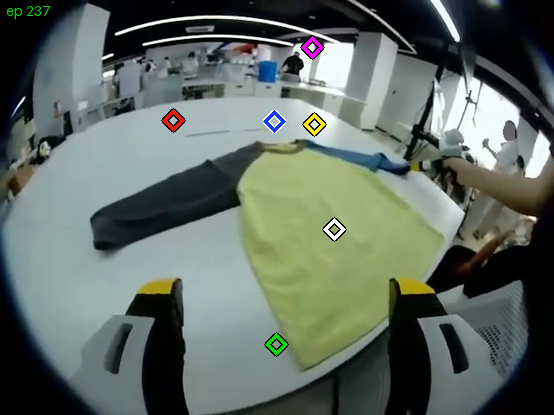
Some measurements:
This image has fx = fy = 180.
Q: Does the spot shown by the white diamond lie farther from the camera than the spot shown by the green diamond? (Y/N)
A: Y.
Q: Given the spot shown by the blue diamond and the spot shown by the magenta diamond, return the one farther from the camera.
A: spot shown by the magenta diamond
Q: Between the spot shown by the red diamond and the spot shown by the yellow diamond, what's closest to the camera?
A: spot shown by the red diamond
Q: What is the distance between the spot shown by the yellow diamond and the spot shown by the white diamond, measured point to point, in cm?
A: 54.8
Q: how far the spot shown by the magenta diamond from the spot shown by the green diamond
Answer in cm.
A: 683.3
